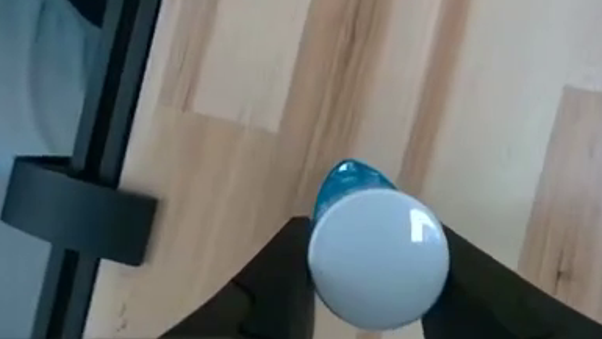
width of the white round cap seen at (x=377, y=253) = 2.2 cm
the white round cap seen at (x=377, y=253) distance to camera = 7.9 cm
